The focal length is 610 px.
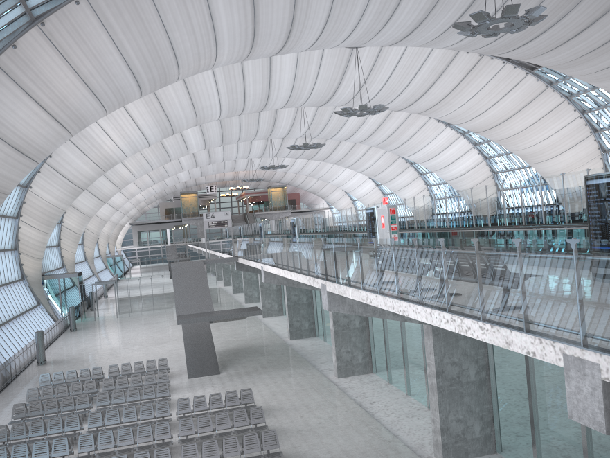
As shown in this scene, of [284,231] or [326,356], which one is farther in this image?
[284,231]

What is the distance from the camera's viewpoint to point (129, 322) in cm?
4858

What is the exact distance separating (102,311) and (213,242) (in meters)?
16.3

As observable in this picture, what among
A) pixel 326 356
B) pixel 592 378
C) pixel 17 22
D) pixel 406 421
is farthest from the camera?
pixel 326 356

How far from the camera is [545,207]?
16415 mm

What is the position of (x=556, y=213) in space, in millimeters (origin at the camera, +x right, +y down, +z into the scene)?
(6634, -419, 16003)

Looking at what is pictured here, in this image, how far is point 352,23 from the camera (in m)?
32.5

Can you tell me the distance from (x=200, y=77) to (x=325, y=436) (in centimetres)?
3168

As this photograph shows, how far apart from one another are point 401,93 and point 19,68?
109 ft

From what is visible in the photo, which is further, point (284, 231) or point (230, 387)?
point (284, 231)

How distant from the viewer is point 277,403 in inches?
889

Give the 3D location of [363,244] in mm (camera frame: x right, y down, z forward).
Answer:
(1158, 316, 12183)

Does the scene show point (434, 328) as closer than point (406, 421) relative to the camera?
Yes

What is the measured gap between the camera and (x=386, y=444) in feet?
57.4

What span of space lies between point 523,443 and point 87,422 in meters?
15.2

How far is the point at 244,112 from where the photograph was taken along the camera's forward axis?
52.0 metres

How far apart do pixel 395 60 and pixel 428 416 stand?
3360 cm

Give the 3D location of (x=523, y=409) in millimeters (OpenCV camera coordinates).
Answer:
(5356, 4406, 14937)

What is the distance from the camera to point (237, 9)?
28.4 metres

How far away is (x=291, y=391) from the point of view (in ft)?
78.7

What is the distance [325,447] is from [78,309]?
3890 centimetres

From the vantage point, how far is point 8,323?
3725 cm

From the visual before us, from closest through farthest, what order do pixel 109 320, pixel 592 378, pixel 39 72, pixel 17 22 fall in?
pixel 592 378 < pixel 17 22 < pixel 39 72 < pixel 109 320
